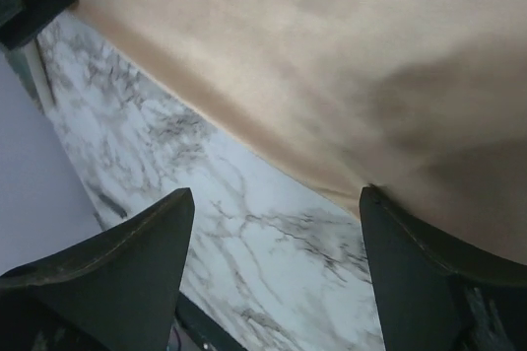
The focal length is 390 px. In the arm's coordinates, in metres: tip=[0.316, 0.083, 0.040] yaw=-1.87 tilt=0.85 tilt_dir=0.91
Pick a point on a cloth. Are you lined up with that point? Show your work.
Cloth: pixel (410, 50)
Going straight down, the gripper lands at: (325, 166)
Error right in the image ~ 0.032 m
Error up in the image ~ 0.060 m
Image right, in the arm's axes = (cos(yaw), sin(yaw)) = (cos(-1.87), sin(-1.87)) = (-0.295, -0.956)
Image up, in the arm's axes = (-sin(yaw), cos(yaw)) = (0.956, -0.295)
Move = error right * image right + error up * image up = 0.032 * (-0.295, -0.956) + 0.060 * (0.956, -0.295) = (0.048, -0.048) m
Target = tip + move = (0.316, 0.083) + (0.048, -0.048) = (0.364, 0.035) m
Length of the move = sqrt(0.048**2 + (-0.048)**2) = 0.068 m
Lined up (within 0.02 m)? 0.068 >= 0.02, so no
